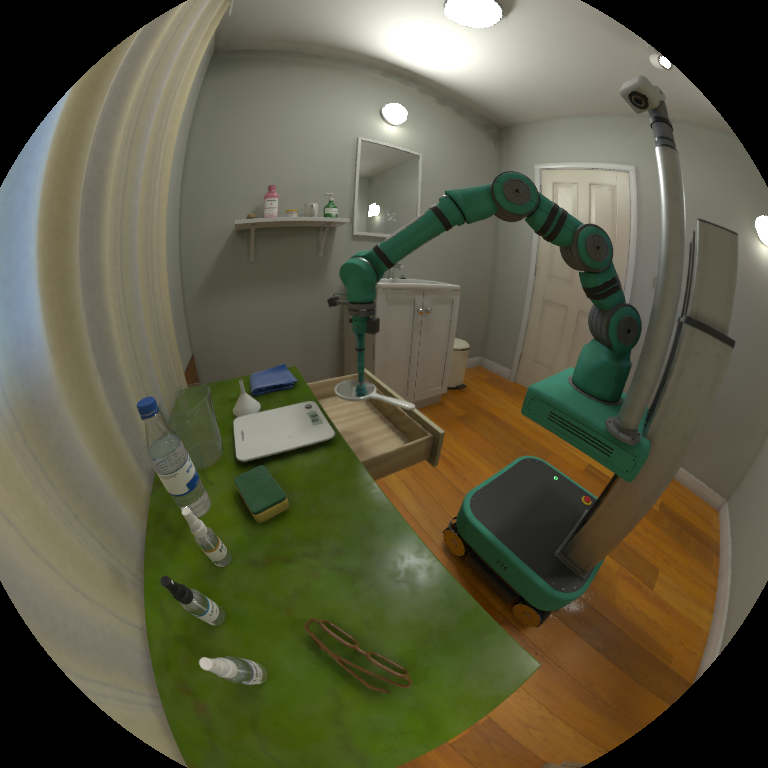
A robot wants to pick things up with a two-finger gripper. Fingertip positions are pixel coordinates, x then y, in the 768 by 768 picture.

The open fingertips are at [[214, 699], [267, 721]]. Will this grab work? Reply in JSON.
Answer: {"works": false, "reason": "misses"}

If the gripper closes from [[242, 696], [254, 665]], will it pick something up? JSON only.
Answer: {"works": false, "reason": "misses"}

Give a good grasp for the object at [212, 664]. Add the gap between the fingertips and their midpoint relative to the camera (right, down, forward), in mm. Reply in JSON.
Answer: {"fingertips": [[198, 654], [253, 679]], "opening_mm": 59, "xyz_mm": [-140, 248, 94]}

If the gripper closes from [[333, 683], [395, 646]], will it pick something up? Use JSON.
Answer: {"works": true}

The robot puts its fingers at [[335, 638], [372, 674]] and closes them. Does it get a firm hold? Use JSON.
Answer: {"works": false, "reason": "too_narrow"}

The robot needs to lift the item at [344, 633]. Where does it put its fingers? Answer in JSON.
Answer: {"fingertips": [[339, 675], [371, 640]]}

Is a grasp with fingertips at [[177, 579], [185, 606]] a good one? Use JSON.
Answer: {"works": true}

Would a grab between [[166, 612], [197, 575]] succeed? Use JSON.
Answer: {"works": true}

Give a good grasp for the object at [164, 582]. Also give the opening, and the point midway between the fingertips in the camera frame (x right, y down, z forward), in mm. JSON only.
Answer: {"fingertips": [[173, 607], [189, 579]], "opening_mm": 42, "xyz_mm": [-211, 219, 147]}

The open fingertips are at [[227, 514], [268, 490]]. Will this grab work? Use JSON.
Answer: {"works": false, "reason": "finger_hits_object"}

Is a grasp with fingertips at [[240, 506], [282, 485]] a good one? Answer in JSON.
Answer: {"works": true}

